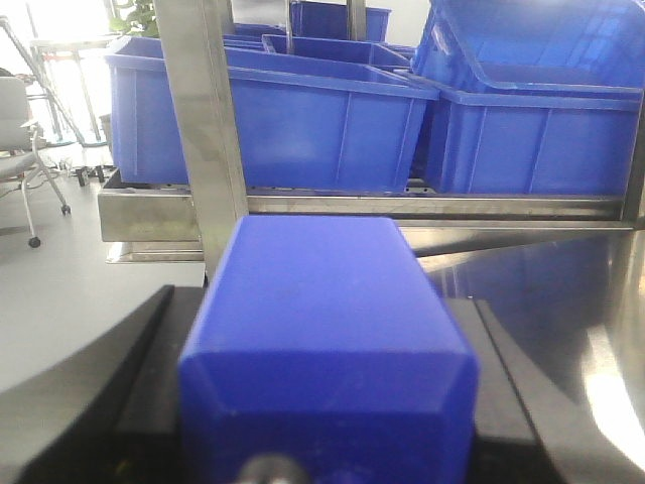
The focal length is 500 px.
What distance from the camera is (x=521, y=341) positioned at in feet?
1.644

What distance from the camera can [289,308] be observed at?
3.08 inches

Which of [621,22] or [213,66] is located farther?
[621,22]

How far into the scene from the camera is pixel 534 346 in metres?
0.491

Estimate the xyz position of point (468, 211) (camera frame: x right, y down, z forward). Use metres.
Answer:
(0.233, -0.012, 0.737)

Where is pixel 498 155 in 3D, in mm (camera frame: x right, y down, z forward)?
(280, -95, 745)

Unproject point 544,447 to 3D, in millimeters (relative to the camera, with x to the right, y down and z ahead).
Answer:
(32, 31, 69)

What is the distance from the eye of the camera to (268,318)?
0.075 meters

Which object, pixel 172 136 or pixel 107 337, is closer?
pixel 107 337

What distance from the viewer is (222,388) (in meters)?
0.068

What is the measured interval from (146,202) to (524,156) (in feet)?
1.804

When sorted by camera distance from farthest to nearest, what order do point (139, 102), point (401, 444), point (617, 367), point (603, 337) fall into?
point (139, 102) > point (603, 337) > point (617, 367) > point (401, 444)

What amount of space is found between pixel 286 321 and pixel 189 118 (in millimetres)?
541

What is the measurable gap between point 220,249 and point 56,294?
6.029 ft

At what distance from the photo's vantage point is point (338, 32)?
6.980 feet

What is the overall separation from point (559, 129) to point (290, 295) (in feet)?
2.530

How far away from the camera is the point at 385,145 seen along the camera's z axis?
30.35 inches

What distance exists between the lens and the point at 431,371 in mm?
67

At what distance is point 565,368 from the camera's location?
0.459 m

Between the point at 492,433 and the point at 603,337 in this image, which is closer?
the point at 492,433

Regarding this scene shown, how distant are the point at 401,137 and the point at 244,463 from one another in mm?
735

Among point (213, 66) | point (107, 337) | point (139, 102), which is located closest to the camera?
point (107, 337)

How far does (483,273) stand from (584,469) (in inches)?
23.65
